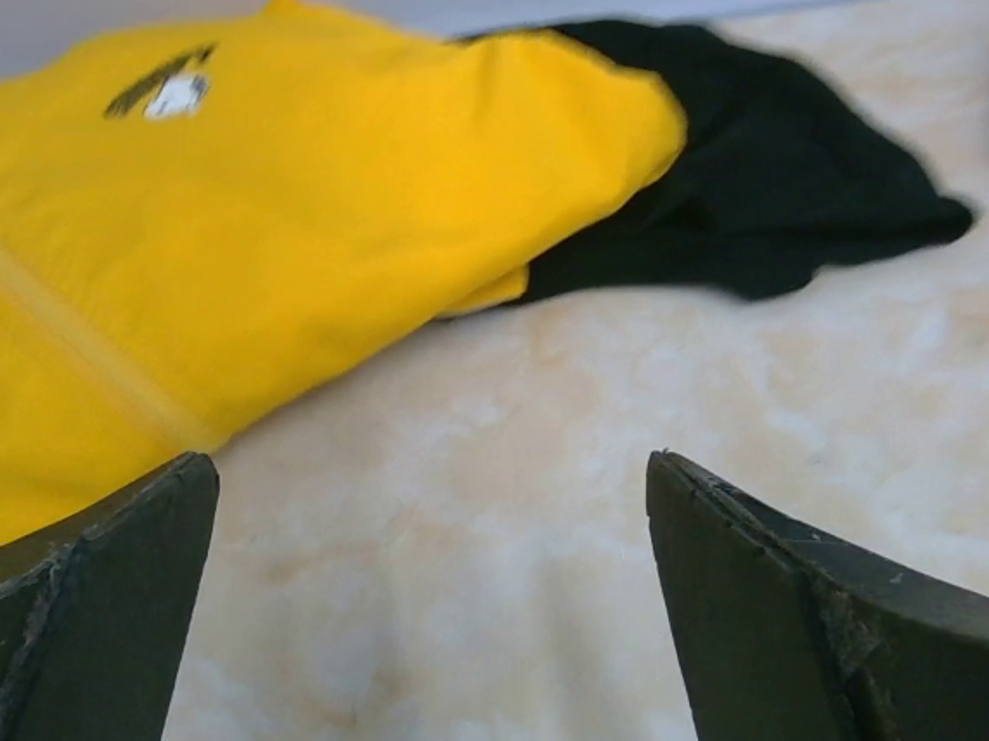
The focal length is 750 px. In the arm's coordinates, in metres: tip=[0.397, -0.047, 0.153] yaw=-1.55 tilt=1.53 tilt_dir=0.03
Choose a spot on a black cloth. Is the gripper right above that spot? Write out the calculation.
Black cloth: at (790, 194)
Where the gripper would land: (458, 673)
Gap right in the image ≈ 0.167 m
Gap up in the image ≈ 0.216 m
Image right, in the arm's axes = (cos(yaw), sin(yaw)) = (cos(-1.55), sin(-1.55)) = (0.021, -1.000)
Image up, in the arm's axes = (-sin(yaw), cos(yaw)) = (1.000, 0.021)
Move = gap right × image right + gap up × image up = 0.167 × (0.021, -1.000) + 0.216 × (1.000, 0.021) = (0.220, -0.162) m
New position = tip + move = (0.397, -0.047) + (0.220, -0.162) = (0.617, -0.209) m
Length of the move = √(0.220² + (-0.162)²) = 0.273 m
Lined up (within 0.02 m)? 0.273 ≥ 0.02, so no
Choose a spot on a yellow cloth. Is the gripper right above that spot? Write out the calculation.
Yellow cloth: at (0, 314)
Where the gripper would land: (458, 673)
Gap right in the image ≈ -0.168 m
Gap up in the image ≈ 0.114 m
Image right, in the arm's axes = (cos(yaw), sin(yaw)) = (cos(-1.55), sin(-1.55)) = (0.021, -1.000)
Image up, in the arm's axes = (-sin(yaw), cos(yaw)) = (1.000, 0.021)
Move = gap right × image right + gap up × image up = -0.168 × (0.021, -1.000) + 0.114 × (1.000, 0.021) = (0.110, 0.170) m
New position = tip + move = (0.397, -0.047) + (0.110, 0.170) = (0.507, 0.123) m
Length of the move = √(0.110² + 0.170²) = 0.202 m
Lined up (within 0.02 m)? 0.202 ≥ 0.02, so no
